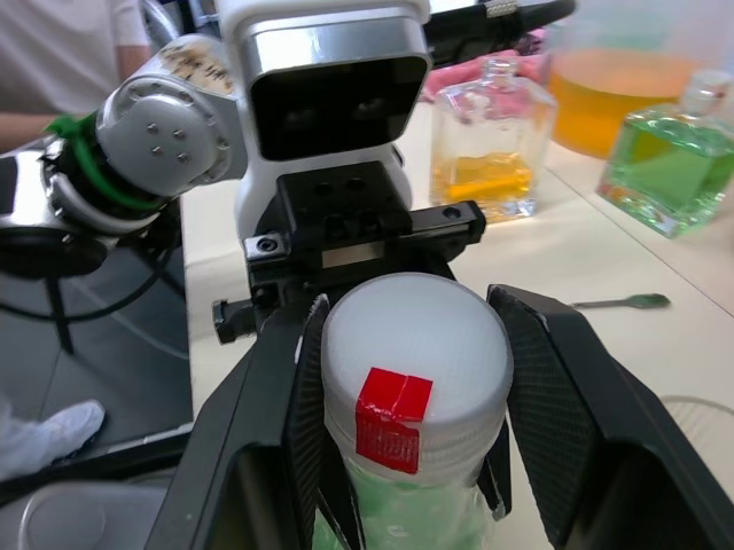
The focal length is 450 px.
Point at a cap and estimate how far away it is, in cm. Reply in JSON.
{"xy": [416, 358], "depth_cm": 8.1}
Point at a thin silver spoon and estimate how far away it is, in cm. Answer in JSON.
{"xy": [640, 300], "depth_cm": 35.3}
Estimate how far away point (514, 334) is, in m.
0.085
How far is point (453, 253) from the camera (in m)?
0.147
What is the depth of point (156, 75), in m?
0.192
